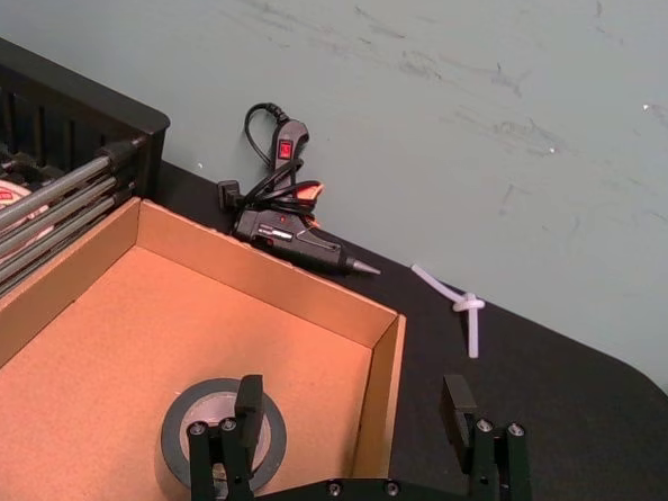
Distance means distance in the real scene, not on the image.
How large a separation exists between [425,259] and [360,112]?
0.485ft

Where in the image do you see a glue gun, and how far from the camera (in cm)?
(296, 236), 35.5 cm

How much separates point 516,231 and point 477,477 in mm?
275

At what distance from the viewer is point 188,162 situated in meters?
0.415

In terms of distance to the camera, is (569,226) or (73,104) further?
(569,226)

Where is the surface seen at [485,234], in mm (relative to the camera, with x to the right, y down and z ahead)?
(132, -14, 384)

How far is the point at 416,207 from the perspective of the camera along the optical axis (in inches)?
15.11

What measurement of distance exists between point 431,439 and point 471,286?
0.175 metres

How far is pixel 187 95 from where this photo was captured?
379mm

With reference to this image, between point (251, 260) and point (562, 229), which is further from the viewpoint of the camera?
point (562, 229)

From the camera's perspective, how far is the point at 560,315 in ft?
1.360

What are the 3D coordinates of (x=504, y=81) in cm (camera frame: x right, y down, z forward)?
(12.2, -12.1, 31.5)

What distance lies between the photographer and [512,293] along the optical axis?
41.1 centimetres

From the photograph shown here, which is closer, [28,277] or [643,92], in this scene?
[28,277]

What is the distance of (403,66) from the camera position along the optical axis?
0.324 m

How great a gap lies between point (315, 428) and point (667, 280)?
0.326m

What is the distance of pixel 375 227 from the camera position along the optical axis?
0.405 metres

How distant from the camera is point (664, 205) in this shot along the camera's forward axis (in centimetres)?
33.8

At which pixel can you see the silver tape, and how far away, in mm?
(177, 438), 200 mm
